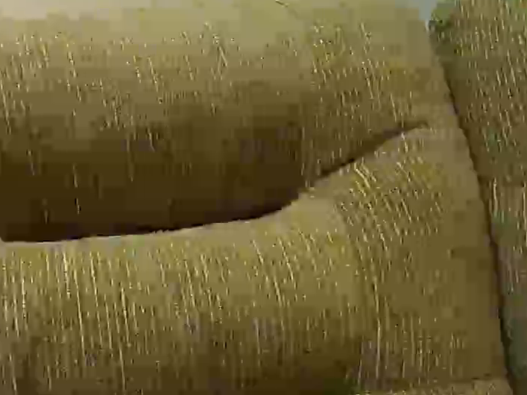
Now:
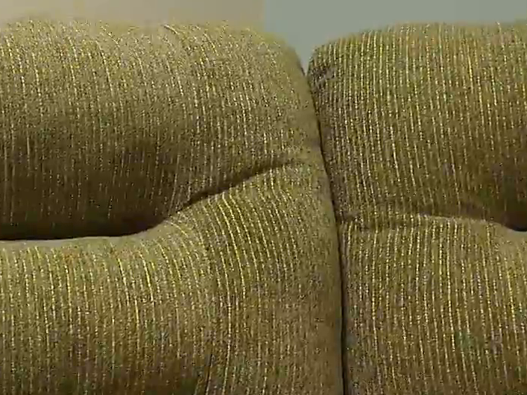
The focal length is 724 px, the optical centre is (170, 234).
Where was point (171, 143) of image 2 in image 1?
[296, 116]
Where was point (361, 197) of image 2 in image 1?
[505, 152]
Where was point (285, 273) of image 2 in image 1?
[430, 239]
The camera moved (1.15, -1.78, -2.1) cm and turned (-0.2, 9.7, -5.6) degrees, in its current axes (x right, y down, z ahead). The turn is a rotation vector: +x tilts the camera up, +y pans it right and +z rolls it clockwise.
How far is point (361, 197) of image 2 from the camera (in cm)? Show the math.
Same point in image 1: (505, 152)
Lens distortion: too large to triangulate
Depth by eye ≈ 78.7 cm
